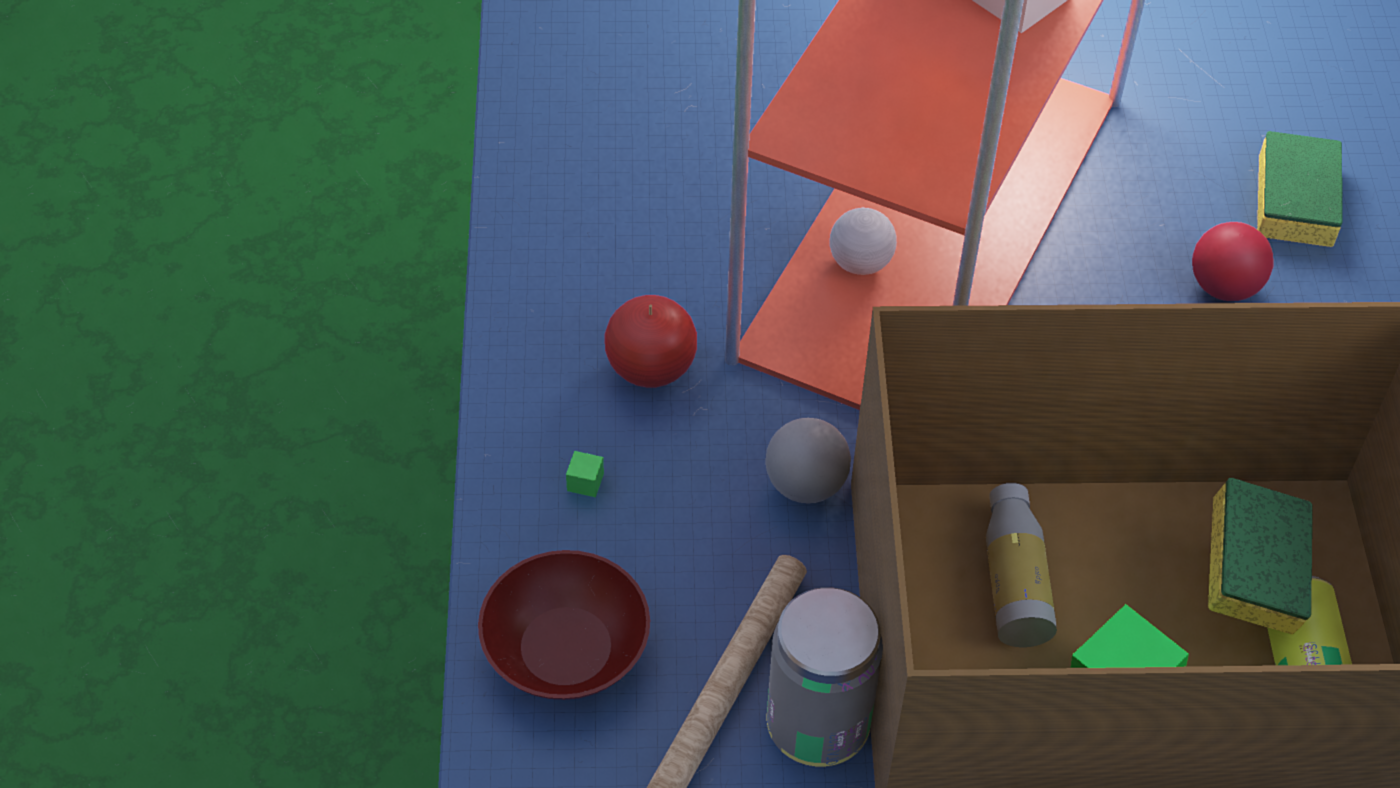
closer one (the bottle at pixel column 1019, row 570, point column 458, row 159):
The bottle at pixel column 1019, row 570
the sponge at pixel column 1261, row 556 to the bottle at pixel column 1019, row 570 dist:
0.17 m
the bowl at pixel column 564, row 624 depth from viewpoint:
1.58 m
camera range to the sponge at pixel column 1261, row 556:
1.52 m
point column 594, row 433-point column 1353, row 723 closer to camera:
Point column 1353, row 723
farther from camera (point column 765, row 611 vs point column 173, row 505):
Point column 173, row 505
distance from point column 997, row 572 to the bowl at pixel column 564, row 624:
0.33 m
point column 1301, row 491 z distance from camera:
1.66 m
